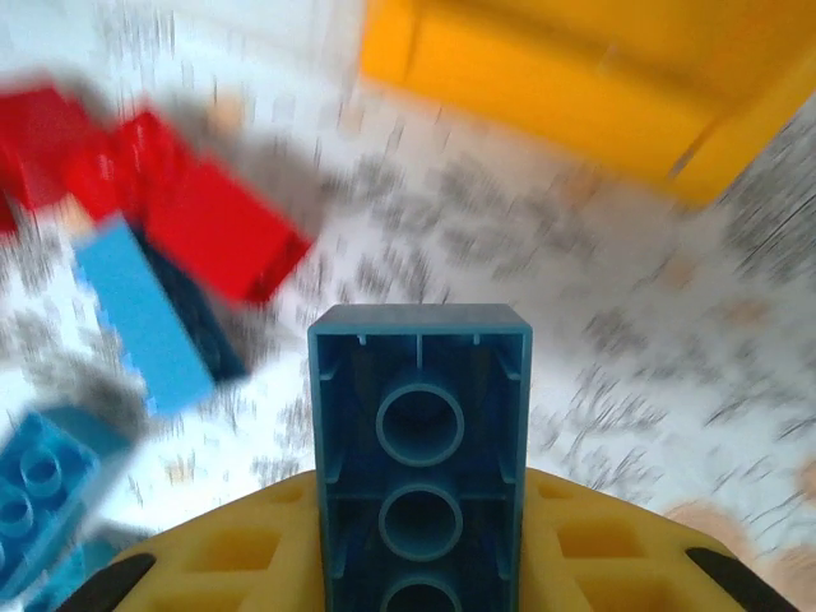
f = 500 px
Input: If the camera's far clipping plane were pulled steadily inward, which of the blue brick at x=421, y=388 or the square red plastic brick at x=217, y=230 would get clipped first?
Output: the square red plastic brick
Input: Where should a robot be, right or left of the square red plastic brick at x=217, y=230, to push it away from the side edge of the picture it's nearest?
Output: left
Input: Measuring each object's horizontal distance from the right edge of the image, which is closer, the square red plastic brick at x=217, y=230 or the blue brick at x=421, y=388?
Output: the blue brick
